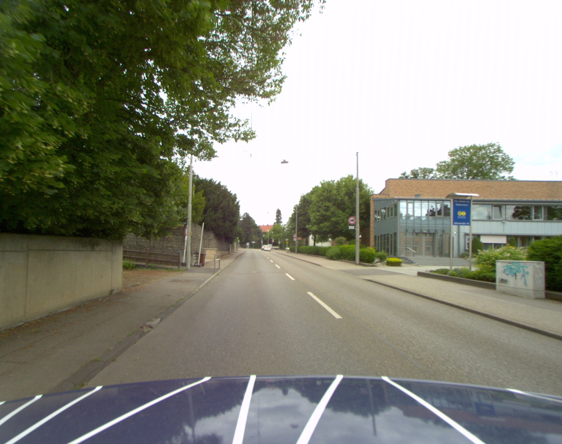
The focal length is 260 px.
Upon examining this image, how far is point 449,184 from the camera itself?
32875mm

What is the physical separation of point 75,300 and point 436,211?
96.3 ft

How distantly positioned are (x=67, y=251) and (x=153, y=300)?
276 cm

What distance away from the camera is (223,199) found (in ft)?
94.3

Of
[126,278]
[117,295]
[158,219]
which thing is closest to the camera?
[158,219]

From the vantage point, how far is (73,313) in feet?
16.3

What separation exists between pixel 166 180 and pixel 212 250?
22.0 m

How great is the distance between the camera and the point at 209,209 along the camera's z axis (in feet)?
88.2

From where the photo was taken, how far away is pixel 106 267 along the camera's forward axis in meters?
6.28

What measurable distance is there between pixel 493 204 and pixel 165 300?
31.5 m

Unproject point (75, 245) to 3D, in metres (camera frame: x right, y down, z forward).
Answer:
(-4.55, 0.51, 5.18)

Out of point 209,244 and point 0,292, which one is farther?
point 209,244

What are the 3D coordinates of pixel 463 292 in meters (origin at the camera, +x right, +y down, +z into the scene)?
(6.06, 2.43, 9.18)

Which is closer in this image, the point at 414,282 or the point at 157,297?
the point at 157,297

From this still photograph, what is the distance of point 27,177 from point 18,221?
5.73ft

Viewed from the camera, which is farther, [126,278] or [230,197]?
[230,197]

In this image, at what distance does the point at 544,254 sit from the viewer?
865 centimetres

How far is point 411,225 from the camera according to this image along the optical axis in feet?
87.2

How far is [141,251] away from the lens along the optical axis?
1430cm

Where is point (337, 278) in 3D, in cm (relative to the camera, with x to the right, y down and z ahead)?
(268, 279, 1274)

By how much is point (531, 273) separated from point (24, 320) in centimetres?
1233

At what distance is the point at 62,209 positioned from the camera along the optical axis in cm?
301

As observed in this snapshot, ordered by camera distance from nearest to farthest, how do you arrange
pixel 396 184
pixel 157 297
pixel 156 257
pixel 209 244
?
pixel 157 297 < pixel 156 257 < pixel 209 244 < pixel 396 184
